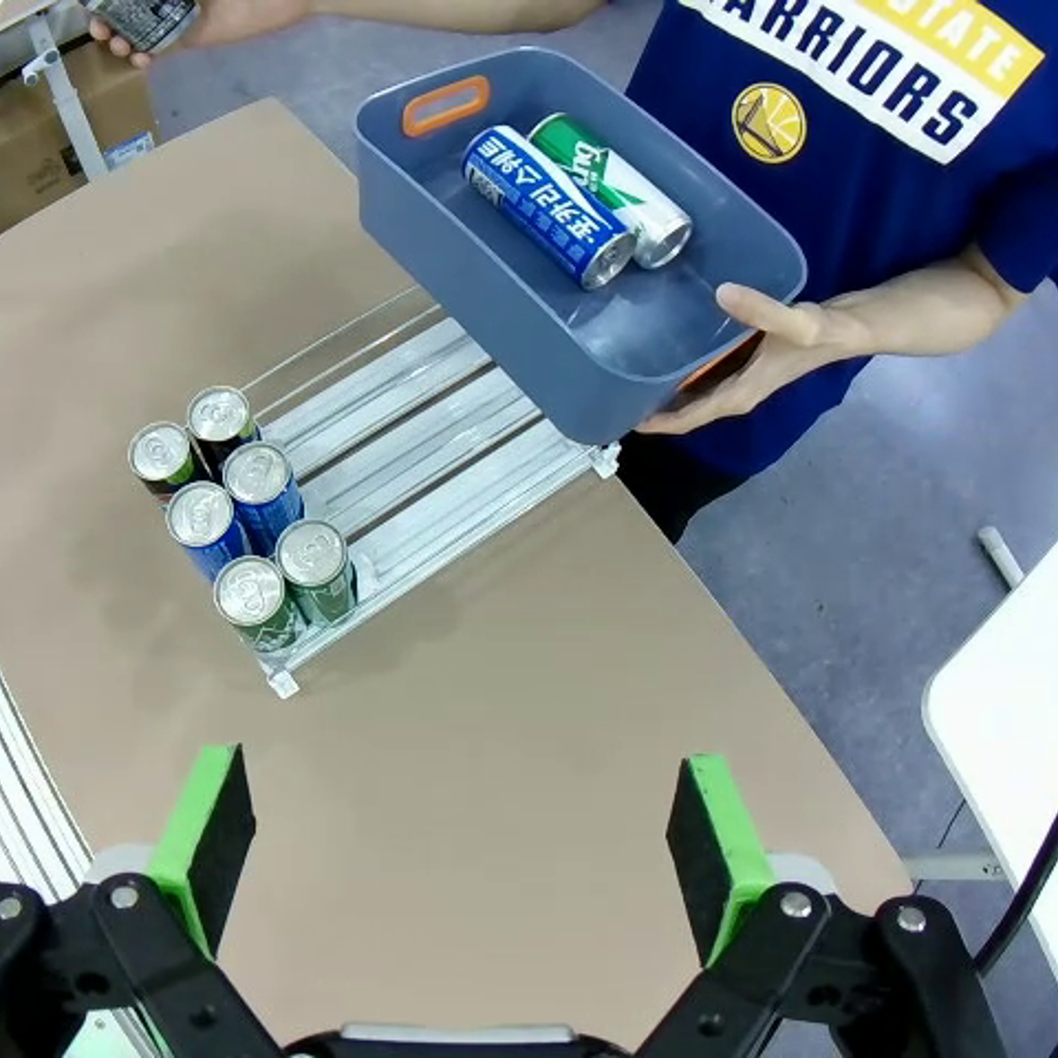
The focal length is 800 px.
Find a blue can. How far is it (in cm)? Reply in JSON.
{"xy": [261, 483], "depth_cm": 58.3}
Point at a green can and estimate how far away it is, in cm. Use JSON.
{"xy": [314, 563], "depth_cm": 56.6}
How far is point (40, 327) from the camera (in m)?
0.79
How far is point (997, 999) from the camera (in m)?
1.35
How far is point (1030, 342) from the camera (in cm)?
195.0
